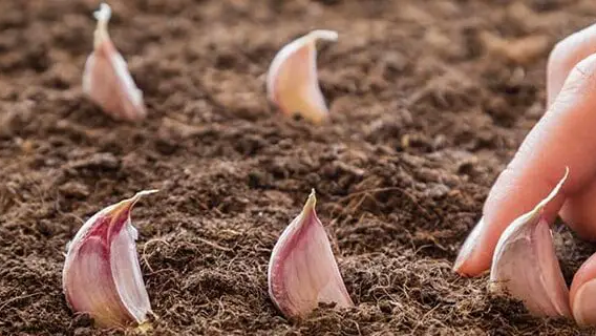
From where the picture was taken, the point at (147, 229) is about 342 millimetres away.
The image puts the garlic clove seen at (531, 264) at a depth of 309 millimetres.
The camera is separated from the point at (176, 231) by 340 millimetres.
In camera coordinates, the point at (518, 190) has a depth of 332 millimetres.
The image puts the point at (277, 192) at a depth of 365 millimetres.
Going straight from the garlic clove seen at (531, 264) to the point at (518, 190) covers 28 millimetres.
